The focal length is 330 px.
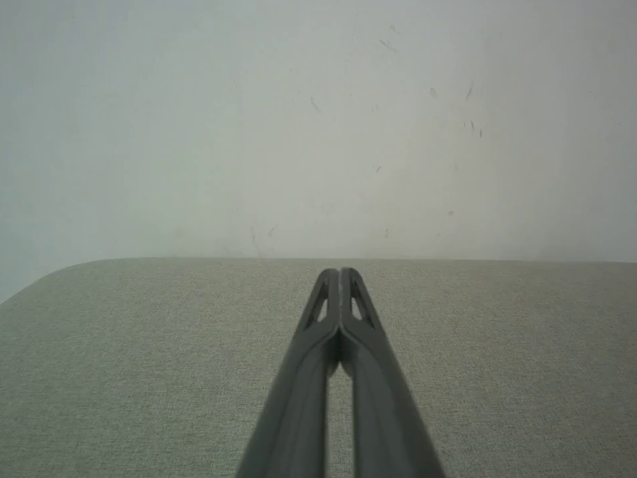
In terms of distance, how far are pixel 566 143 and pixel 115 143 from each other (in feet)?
2.66

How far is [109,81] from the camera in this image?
541mm

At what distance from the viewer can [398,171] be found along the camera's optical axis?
23.36 inches

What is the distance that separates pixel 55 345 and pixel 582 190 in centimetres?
85.0

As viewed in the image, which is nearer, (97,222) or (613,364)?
(613,364)

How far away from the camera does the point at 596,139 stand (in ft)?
1.83

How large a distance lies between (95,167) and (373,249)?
1.731ft

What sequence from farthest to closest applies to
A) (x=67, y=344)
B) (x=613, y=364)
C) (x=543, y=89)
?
(x=543, y=89) > (x=67, y=344) > (x=613, y=364)

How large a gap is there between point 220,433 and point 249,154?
451 mm

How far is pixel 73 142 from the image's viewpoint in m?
0.58

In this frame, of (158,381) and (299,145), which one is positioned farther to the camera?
(299,145)

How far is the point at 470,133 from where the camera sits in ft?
1.84

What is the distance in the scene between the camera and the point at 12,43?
520mm

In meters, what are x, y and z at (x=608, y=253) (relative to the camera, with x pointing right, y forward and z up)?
(0.639, 0.657, -0.034)

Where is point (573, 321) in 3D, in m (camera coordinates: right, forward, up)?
(0.286, 0.343, -0.094)

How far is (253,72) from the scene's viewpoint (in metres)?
0.53

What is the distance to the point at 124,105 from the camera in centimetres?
55.7

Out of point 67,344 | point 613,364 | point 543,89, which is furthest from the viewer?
point 543,89

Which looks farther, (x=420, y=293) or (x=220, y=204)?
(x=220, y=204)

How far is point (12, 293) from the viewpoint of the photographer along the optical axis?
72.5 cm

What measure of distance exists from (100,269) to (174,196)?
0.18 metres

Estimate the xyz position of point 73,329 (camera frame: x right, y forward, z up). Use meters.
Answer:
(-0.253, 0.360, -0.094)

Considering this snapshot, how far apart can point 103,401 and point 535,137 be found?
0.71m
